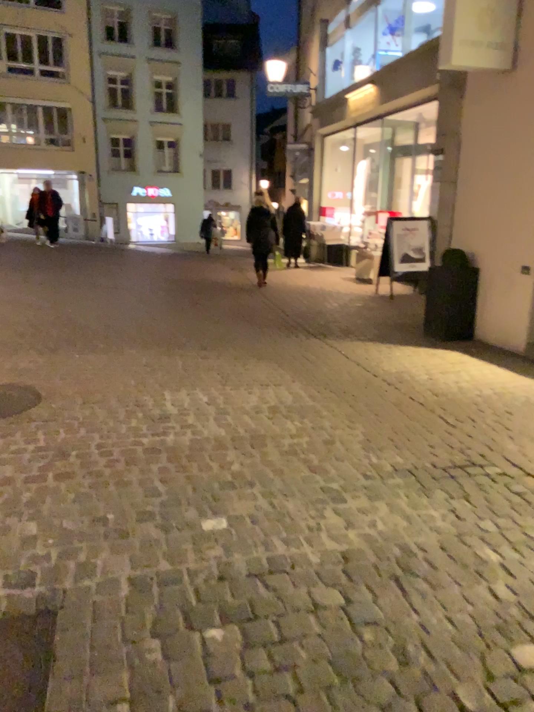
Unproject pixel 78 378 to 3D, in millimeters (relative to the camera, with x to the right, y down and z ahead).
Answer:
(-1321, 211, 4117)

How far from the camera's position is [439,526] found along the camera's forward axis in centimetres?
242

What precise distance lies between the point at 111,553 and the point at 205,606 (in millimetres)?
468

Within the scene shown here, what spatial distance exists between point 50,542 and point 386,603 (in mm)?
1243

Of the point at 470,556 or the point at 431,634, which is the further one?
the point at 470,556

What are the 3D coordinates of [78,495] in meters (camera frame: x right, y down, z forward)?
(-0.82, 0.64, 2.56)

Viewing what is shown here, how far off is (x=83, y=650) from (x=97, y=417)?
1.92 m

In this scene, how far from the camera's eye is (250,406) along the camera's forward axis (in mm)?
3779

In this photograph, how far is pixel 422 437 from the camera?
3.40 metres

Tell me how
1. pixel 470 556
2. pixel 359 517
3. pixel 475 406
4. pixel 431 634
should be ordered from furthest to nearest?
pixel 475 406 > pixel 359 517 > pixel 470 556 > pixel 431 634

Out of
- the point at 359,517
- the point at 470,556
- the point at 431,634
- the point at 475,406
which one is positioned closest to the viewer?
the point at 431,634

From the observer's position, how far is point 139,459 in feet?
9.66

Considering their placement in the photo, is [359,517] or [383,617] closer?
[383,617]

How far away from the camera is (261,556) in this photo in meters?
2.14

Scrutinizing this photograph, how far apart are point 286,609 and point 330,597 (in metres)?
0.16

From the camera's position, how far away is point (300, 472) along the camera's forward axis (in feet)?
9.37

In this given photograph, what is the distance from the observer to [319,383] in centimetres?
428

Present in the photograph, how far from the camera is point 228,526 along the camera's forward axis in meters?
2.35

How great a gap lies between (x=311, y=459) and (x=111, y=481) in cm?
100

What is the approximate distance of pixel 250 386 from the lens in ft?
13.6

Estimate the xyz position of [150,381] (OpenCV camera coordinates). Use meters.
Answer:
(-0.82, 0.23, 4.14)

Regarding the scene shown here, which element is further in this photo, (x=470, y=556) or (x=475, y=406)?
(x=475, y=406)

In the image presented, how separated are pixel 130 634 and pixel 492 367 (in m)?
3.94
